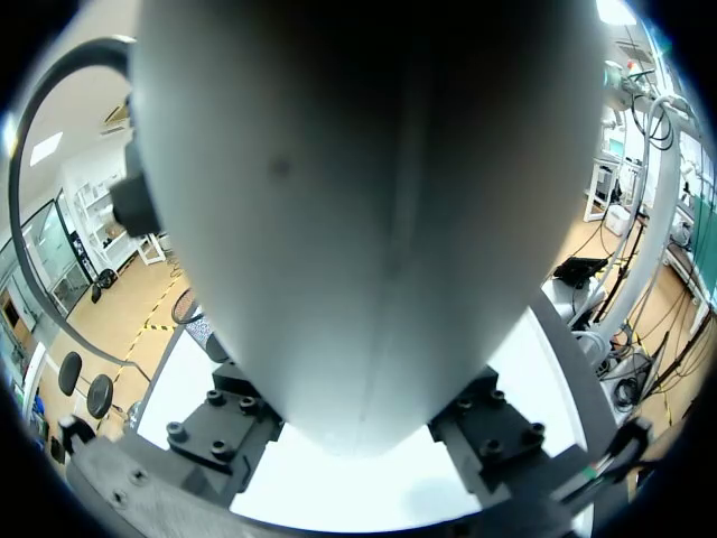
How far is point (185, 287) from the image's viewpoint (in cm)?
189.2

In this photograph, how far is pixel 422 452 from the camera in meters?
0.16

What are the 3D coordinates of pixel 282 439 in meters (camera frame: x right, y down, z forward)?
(-0.080, 0.191, 0.191)

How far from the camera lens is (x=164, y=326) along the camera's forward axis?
146.4 cm

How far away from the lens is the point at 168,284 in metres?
2.03

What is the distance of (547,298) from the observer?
0.927 feet

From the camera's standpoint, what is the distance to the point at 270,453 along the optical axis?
176 millimetres

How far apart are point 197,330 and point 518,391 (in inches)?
16.02

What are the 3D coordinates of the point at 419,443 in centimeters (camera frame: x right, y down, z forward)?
(5.9, 17.5, 17.3)

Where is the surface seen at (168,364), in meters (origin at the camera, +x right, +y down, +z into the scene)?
(-0.325, 0.178, 0.281)

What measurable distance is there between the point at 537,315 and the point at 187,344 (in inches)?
22.10

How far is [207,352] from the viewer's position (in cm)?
27.5

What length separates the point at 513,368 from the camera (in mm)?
213

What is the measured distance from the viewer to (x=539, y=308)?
0.27 metres

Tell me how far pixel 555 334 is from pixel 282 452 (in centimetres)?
36.4
